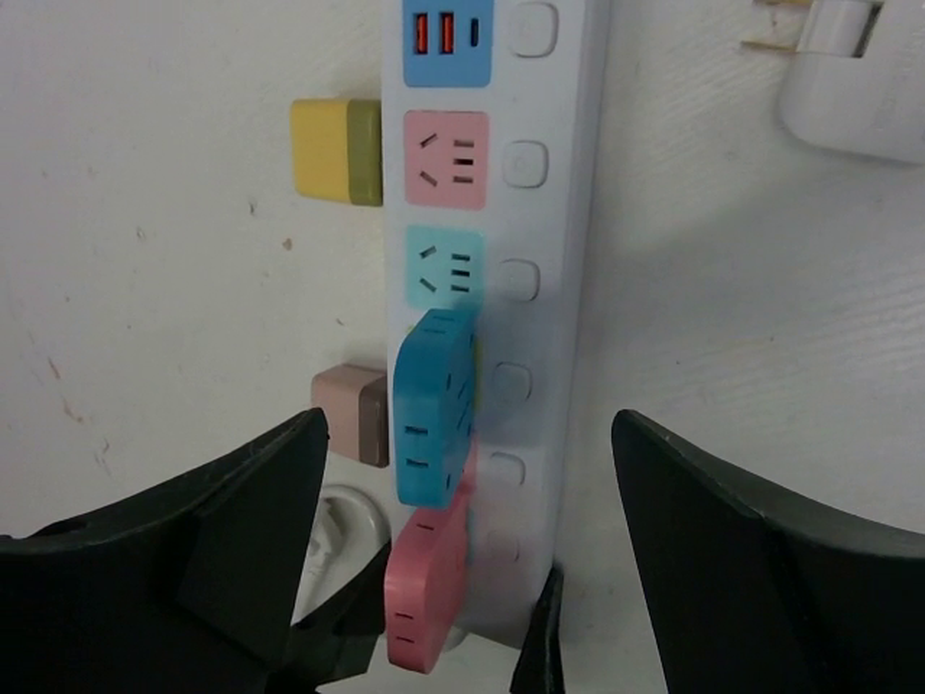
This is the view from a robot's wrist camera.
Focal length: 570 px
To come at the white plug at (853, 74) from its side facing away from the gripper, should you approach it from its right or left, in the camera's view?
right
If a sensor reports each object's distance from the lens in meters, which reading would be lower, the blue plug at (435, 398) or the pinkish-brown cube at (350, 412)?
the blue plug
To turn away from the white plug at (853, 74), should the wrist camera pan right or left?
left
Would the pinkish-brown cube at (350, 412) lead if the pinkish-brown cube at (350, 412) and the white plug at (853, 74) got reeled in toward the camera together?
no
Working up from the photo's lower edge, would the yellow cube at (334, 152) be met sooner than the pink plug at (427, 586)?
no
